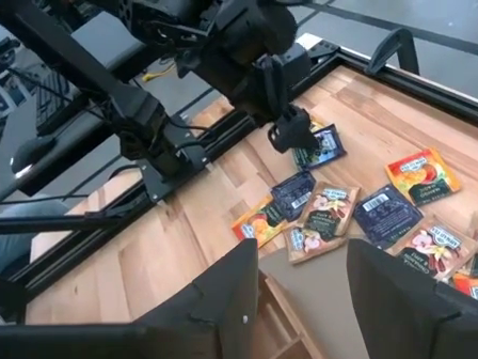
Which side edge, right or left, could the orange square tea packet at (421,176) reach only after the longer sideways trip?
left
Suppose I mirror this picture across its horizontal axis. Would the dark blue tea packet at (386,215) then appear on the left or right?
right
